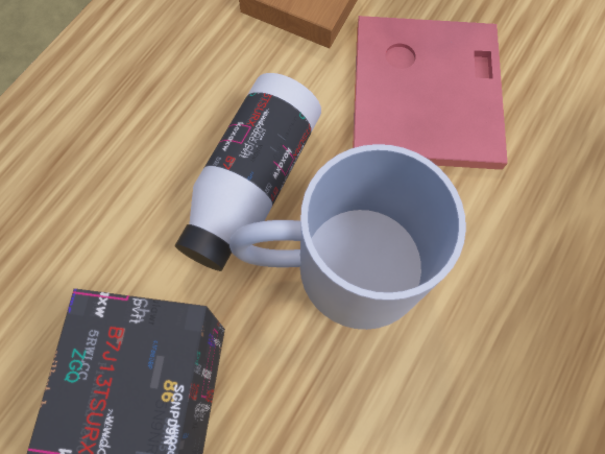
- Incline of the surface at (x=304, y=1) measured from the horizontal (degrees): 0
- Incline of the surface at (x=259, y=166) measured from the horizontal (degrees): 27
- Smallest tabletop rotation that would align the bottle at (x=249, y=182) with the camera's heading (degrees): 24
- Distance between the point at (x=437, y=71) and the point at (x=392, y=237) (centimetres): 12
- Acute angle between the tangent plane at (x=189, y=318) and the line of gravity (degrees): 90
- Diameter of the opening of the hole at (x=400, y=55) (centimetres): 2
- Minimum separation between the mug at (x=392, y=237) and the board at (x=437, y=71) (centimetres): 3
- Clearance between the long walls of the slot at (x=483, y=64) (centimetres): 1
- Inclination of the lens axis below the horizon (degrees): 71
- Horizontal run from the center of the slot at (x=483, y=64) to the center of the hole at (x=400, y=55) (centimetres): 6
